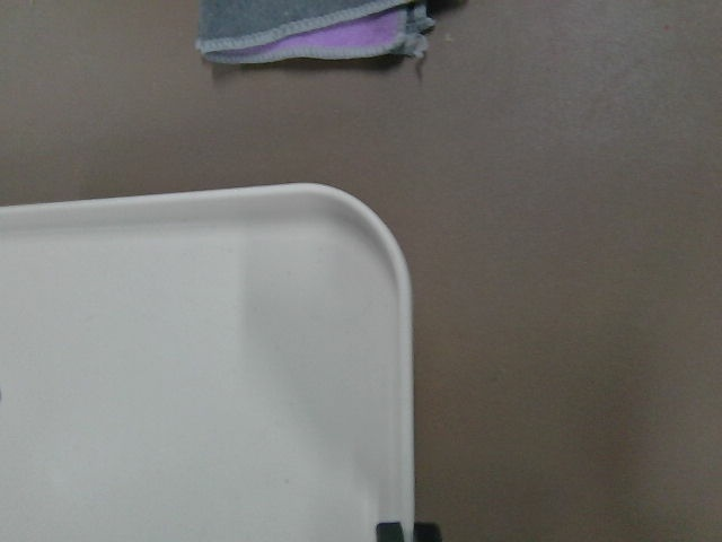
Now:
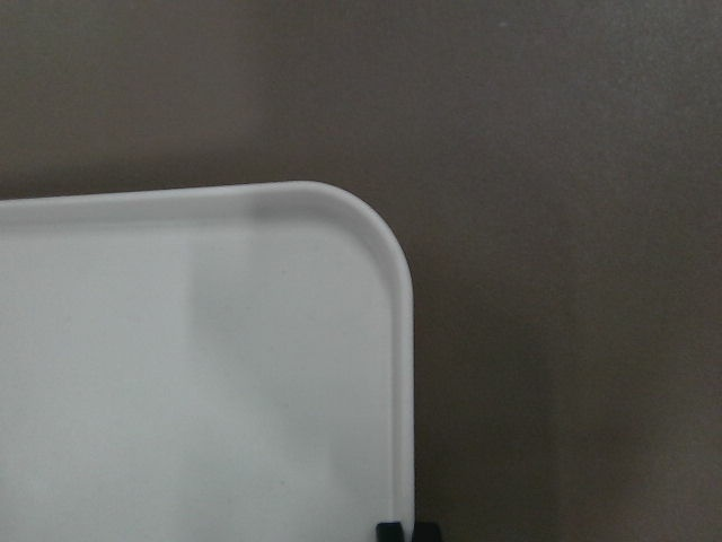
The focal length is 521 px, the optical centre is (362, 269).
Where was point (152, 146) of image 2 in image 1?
out of view
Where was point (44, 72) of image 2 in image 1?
out of view
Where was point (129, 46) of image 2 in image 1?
out of view
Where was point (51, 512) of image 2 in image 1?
out of view
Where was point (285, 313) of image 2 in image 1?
out of view
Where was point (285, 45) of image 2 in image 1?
out of view
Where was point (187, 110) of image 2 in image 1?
out of view
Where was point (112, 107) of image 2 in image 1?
out of view
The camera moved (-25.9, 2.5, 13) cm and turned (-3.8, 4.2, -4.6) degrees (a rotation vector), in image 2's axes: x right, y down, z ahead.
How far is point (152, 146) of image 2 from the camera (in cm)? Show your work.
Same point in image 1: out of view, so can't triangulate
Depth by eye: about 20.6 cm
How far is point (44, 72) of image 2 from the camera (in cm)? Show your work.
Same point in image 1: out of view, so can't triangulate
Depth by eye: about 21.7 cm
